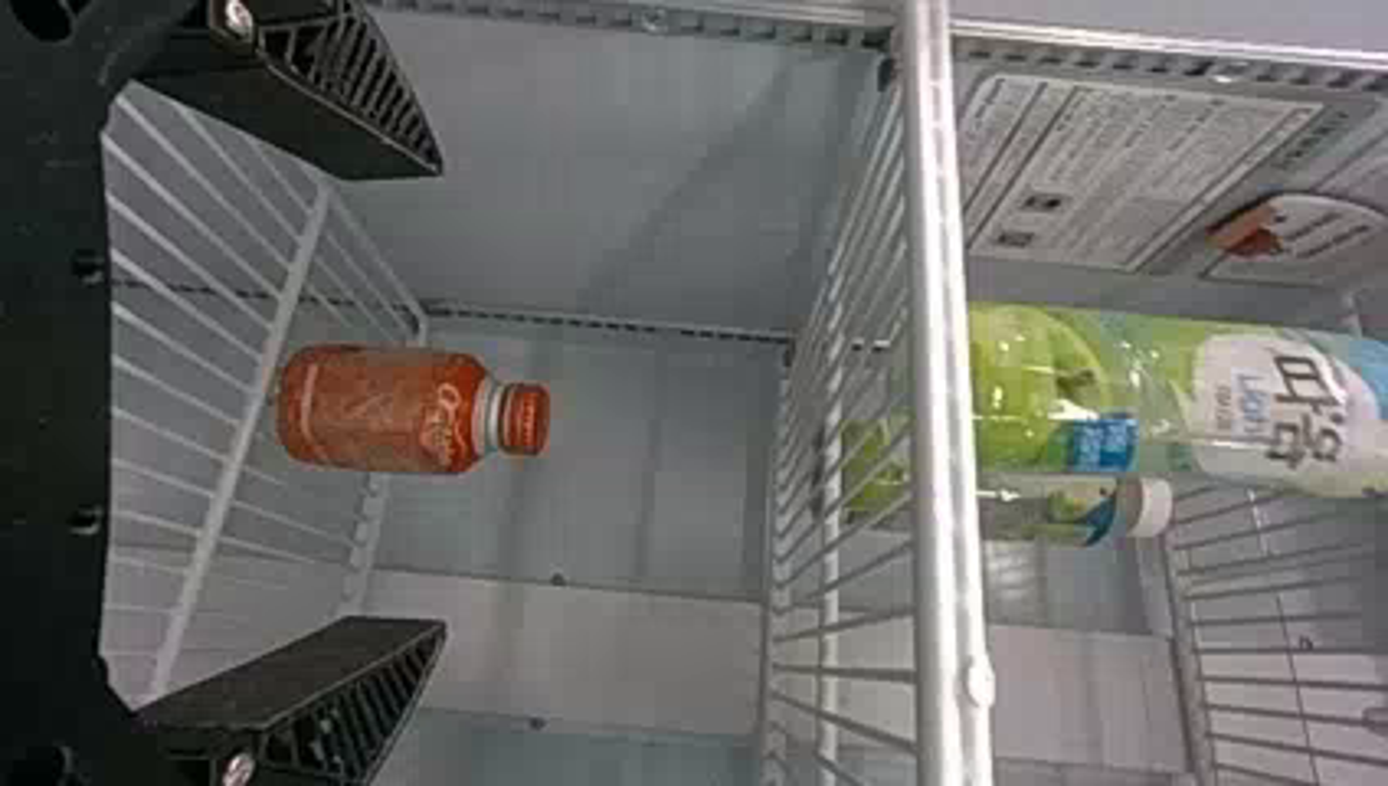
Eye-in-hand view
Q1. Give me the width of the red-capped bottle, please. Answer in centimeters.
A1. Approx. 6.0 centimetres

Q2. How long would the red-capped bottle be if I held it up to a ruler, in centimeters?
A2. Approx. 13.0 centimetres

